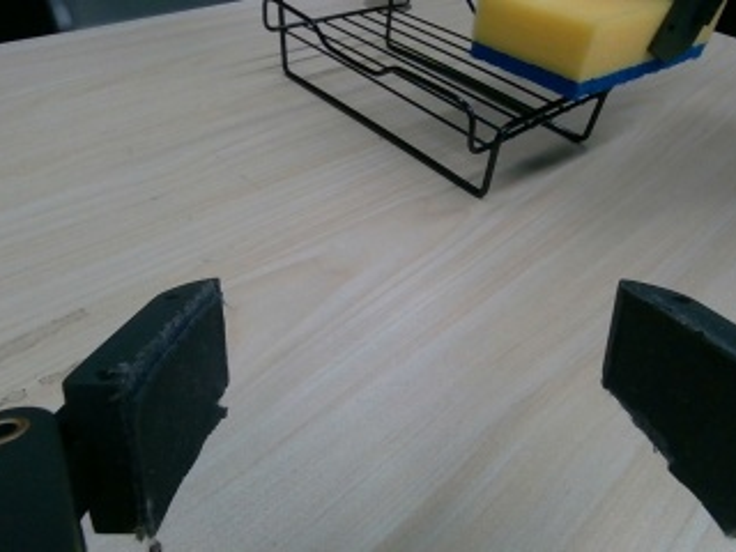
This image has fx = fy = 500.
does the spot at pixel 284,454 sit further than 300mm away from the lens
(Y/N)
N
Find which of the spot at pixel 189,37 and the sponge @ 578,35 lies farther from the camera.
the spot at pixel 189,37
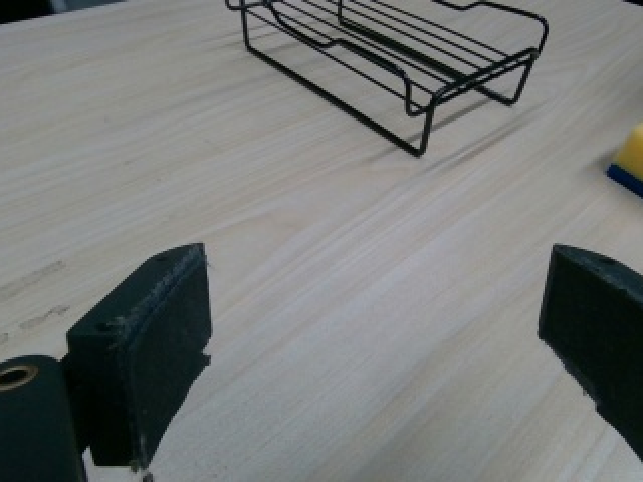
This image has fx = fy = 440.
does the spot at pixel 220,77 sit further than 500mm away from the lens
(Y/N)
N
Find which of the spot at pixel 5,113 and the spot at pixel 203,25 lies farther from the camera.
the spot at pixel 203,25
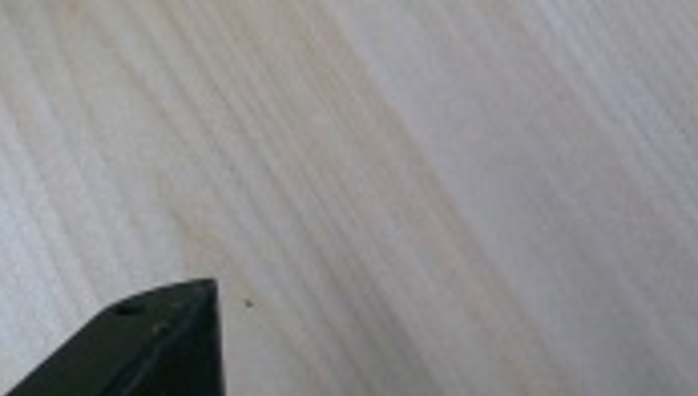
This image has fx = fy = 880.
does the spot at pixel 578,240 sit further than 300mm away from the lens
(Y/N)
N
